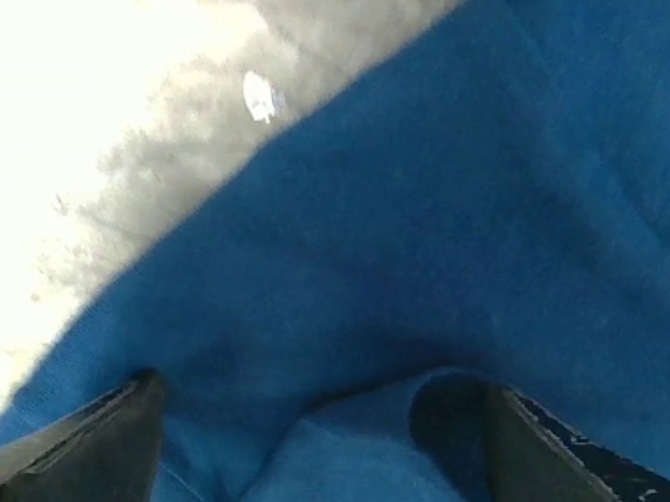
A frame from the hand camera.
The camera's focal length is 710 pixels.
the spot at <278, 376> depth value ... 0.149 m
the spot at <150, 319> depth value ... 0.143 m
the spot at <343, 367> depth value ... 0.148 m
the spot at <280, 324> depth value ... 0.143 m
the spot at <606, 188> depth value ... 0.130 m
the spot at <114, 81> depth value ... 0.121 m
